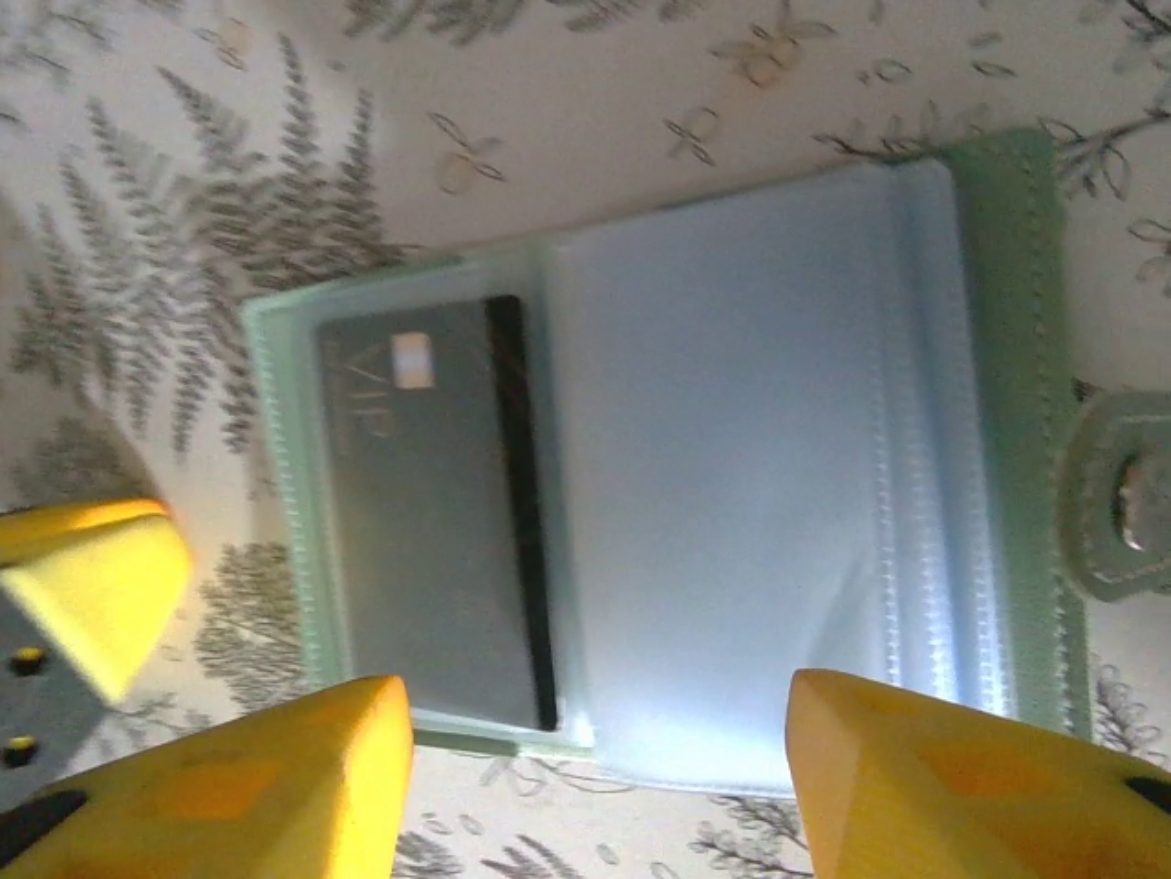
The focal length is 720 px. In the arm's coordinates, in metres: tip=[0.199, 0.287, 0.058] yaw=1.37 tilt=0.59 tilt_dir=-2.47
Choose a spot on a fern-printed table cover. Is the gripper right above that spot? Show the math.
Fern-printed table cover: pixel (209, 154)
Spot straight below the gripper: (685, 633)
Error right in the picture ≈ -0.125 m
Error up in the picture ≈ 0.102 m
Picture right, in the arm's axes = (cos(yaw), sin(yaw)) = (cos(1.37), sin(1.37)) = (0.199, 0.980)
Picture up, in the arm's axes = (-sin(yaw), cos(yaw)) = (-0.980, 0.199)
Move = error right · picture right + error up · picture up = -0.125 · (0.199, 0.980) + 0.102 · (-0.980, 0.199) = (-0.125, -0.102) m
New position = tip + move = (0.199, 0.287) + (-0.125, -0.102) = (0.074, 0.185) m
Length of the move = √((-0.125)² + (-0.102)²) = 0.161 m
Lined up (within 0.02 m)? 0.161 ≥ 0.02, so no
